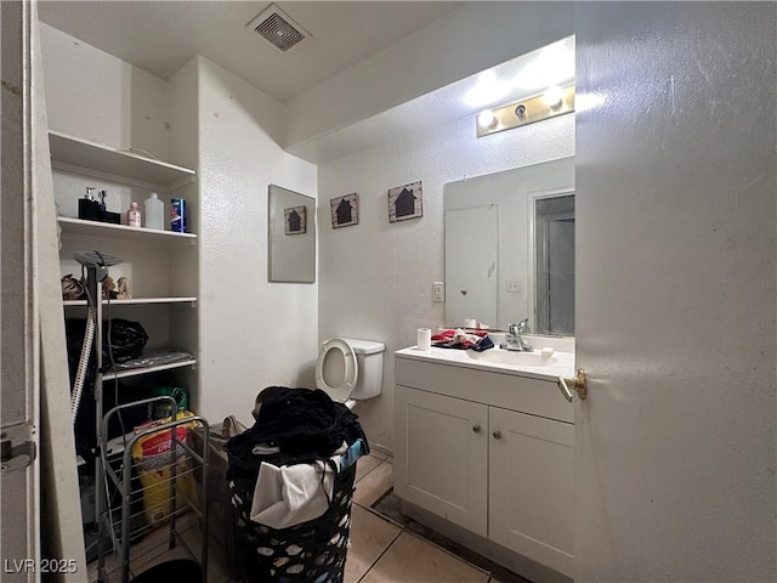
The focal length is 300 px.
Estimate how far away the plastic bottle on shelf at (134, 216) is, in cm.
158.4
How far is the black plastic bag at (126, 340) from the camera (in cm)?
151.5
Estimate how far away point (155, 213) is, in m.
1.680
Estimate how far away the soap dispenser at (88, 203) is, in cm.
146.5
